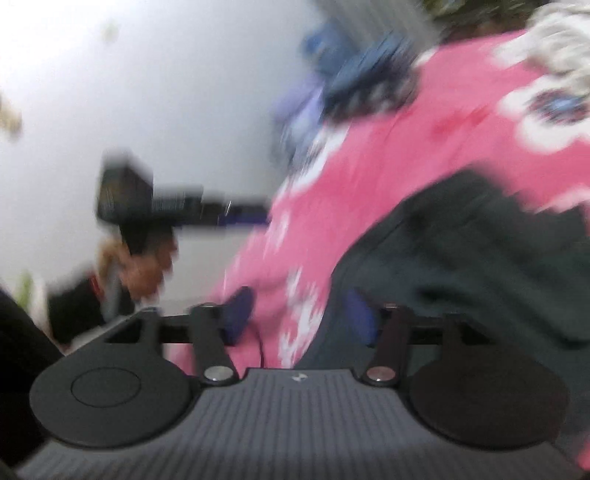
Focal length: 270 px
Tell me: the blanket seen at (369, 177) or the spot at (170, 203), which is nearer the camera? the spot at (170, 203)
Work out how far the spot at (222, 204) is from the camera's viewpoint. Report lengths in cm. approximately 25.8 cm
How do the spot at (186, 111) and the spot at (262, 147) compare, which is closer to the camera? the spot at (186, 111)
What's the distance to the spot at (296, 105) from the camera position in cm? approximately 105.0 cm
